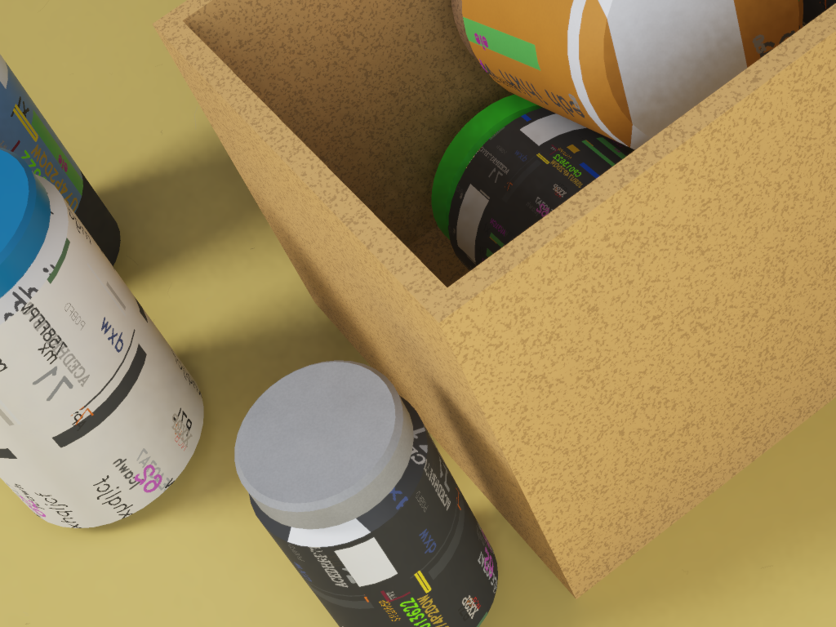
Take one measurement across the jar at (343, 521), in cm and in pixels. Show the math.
True size ≈ 6.2 cm
Opposite edges: (285, 554), (446, 466)
Size in pixels = √((446 − 285)² + (554 − 466)²) = 183 px
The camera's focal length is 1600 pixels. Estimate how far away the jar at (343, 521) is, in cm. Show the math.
Distance from the camera = focal length × true size / size in pixels = 1600 × 6.2 / 183 = 54.2 cm
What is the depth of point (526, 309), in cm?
47.7
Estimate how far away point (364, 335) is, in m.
0.633
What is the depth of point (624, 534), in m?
0.578
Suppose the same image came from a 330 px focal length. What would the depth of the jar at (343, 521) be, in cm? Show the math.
Distance from the camera = focal length × true size / size in pixels = 330 × 6.2 / 183 = 11.2 cm
